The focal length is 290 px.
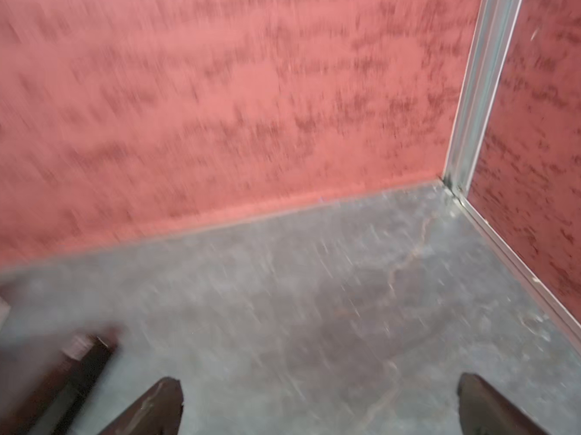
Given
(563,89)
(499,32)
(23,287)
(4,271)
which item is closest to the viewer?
(563,89)

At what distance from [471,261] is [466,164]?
0.633ft

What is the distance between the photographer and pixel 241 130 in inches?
16.61

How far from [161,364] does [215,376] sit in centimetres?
6.6

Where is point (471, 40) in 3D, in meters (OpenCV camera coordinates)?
(0.248, -0.225, 0.384)

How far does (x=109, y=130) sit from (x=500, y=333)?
0.512m

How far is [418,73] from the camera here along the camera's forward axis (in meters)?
0.401

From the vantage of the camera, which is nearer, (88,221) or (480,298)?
(480,298)

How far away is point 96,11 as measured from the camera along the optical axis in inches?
12.93

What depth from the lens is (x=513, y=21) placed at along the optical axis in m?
0.344

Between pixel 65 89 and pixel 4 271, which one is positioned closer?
pixel 65 89

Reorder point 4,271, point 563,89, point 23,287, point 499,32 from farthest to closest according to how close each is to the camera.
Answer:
point 4,271, point 23,287, point 499,32, point 563,89

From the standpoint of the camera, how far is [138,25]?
0.339 m

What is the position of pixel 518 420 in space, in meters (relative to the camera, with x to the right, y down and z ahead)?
(0.058, 0.048, 0.068)

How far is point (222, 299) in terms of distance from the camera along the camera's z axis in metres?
0.370

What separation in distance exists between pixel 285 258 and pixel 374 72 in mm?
267

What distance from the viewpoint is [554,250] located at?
33.4cm

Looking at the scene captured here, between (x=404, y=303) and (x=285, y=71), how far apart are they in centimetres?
30.7

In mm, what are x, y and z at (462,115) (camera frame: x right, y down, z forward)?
(267, -147, 434)

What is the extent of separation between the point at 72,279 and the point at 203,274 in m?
0.195

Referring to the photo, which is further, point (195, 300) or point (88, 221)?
point (88, 221)

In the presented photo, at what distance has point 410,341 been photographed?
28.9 centimetres

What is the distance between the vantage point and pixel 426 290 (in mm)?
328
